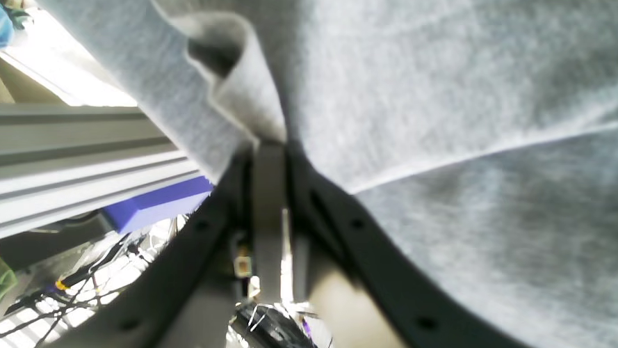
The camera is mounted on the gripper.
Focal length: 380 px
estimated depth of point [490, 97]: 5.6 inches
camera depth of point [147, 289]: 2.5 inches
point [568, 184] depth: 5.6 inches
